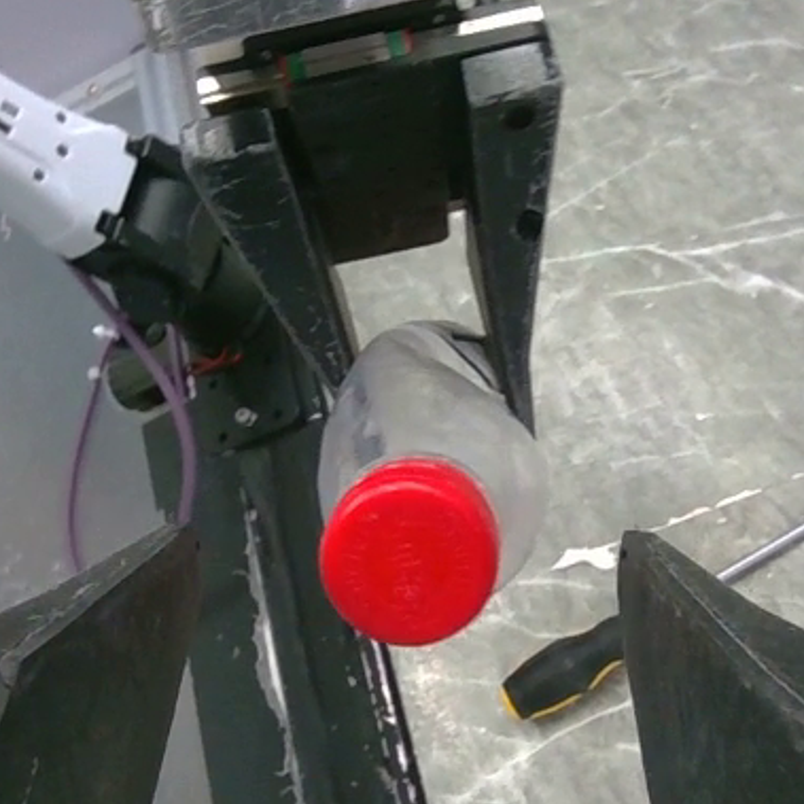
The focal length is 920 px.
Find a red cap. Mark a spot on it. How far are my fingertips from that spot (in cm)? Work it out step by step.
Where the fingertips would meet: at (402, 551), depth ≈ 14.9 cm
Red cap: at (410, 550), depth ≈ 15.9 cm
Ahead = object depth − fingertip depth = 15.9 − 14.9 = 1.0 cm
Right of the fingertips ≈ 0.1 cm
Down from the fingertips ≈ 0.1 cm
Total distance = √(ahead² + right² + down²) = √(1.0² + 0.1² + 0.1²) = 1.0 cm
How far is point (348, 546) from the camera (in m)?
0.159
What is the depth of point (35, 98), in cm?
46.0
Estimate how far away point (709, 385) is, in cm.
50.4
